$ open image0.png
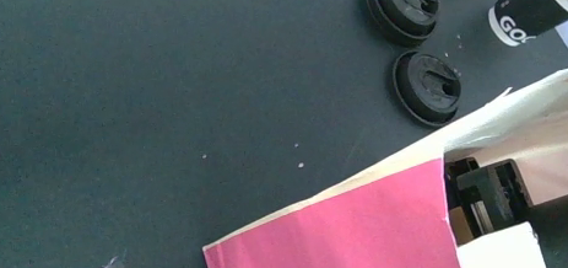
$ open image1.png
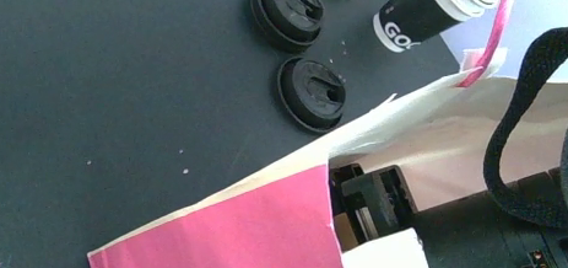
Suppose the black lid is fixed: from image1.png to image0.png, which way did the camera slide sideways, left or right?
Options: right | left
left
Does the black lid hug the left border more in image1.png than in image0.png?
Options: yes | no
yes
